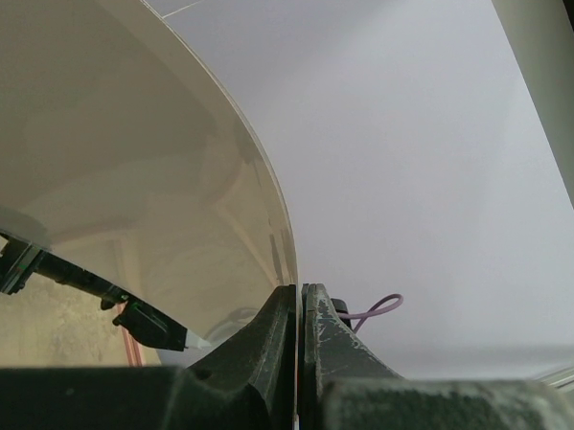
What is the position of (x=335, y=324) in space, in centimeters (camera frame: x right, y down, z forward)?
(1.2, 2.7, 10.0)

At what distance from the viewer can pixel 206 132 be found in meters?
0.140

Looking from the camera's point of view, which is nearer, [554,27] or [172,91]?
[172,91]

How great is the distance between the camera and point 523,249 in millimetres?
822

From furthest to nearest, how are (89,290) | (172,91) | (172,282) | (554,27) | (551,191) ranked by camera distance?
(554,27)
(551,191)
(89,290)
(172,282)
(172,91)

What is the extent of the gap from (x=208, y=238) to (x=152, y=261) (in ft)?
0.126

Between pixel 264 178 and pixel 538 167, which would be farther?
pixel 538 167

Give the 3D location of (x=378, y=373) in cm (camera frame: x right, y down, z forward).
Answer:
(1.6, 2.8, 7.2)

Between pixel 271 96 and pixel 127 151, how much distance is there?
2.487 feet

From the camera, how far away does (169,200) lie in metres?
0.168

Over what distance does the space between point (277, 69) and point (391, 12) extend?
26.4 cm

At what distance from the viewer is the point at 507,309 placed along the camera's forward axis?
83.3 centimetres

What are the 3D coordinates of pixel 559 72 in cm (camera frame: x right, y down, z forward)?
(145.0, -76.2, 206.5)

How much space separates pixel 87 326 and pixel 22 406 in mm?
770

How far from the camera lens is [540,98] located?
2076mm

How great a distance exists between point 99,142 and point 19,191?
5.4 cm

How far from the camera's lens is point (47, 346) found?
0.619 metres

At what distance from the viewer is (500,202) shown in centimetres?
82.5

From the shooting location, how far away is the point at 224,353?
8.5 centimetres

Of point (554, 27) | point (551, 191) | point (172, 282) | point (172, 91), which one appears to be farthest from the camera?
point (554, 27)

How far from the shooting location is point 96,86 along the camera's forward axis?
13.9 cm

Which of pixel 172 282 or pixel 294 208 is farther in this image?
pixel 294 208

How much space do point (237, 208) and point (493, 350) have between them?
0.879 metres
